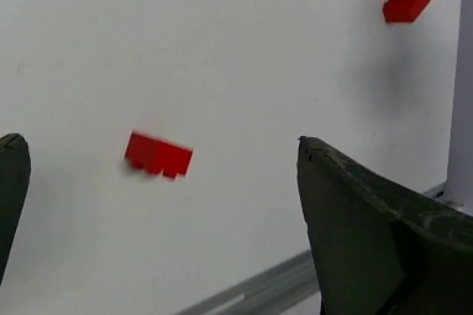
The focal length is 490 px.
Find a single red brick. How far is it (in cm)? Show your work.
Position in the image: (159, 155)
Opposite edges: (126, 148), (188, 167)
Apparent size = √((188 − 126)² + (167 − 148)²) = 65 px
Actual size ≈ 4.5 cm
Depth = focal length × actual size / apparent size = 490 × 4.5 / 65 = 33.9 cm
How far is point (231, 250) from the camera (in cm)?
42.1
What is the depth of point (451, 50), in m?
0.679
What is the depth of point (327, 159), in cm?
11.9
